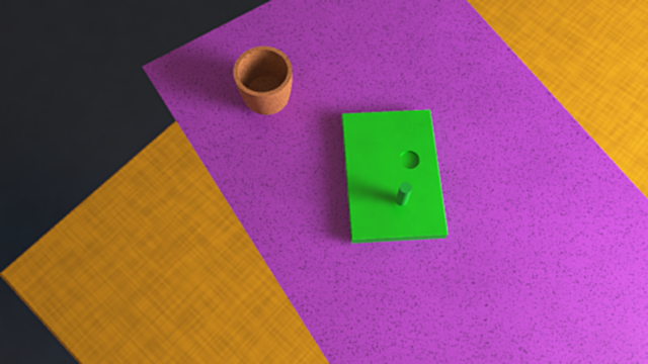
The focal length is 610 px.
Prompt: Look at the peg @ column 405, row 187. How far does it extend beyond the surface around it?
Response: about 28 millimeters

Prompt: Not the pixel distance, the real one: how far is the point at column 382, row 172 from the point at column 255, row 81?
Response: about 139 millimeters

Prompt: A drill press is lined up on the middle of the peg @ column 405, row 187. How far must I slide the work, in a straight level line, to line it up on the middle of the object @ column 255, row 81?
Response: about 151 millimeters

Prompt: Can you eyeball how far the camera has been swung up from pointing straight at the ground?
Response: about 22 degrees

